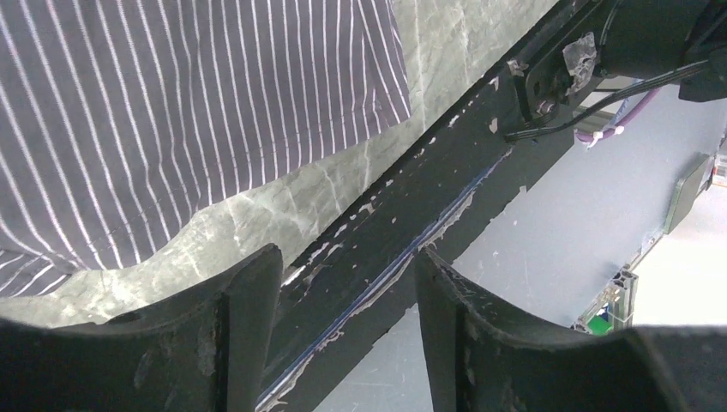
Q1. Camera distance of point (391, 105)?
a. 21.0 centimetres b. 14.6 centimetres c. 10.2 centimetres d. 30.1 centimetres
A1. a.

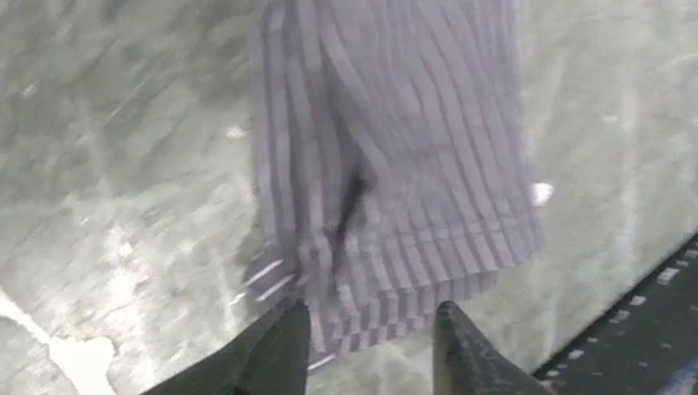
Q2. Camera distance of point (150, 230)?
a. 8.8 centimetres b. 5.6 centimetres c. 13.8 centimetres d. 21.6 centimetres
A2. d.

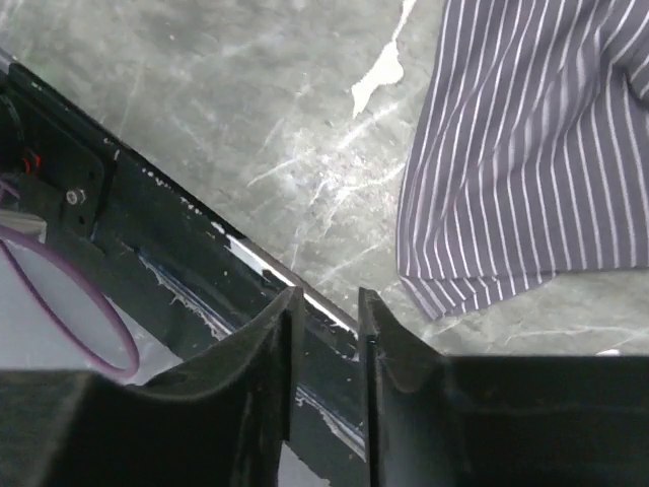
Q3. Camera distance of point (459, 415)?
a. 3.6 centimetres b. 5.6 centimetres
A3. a.

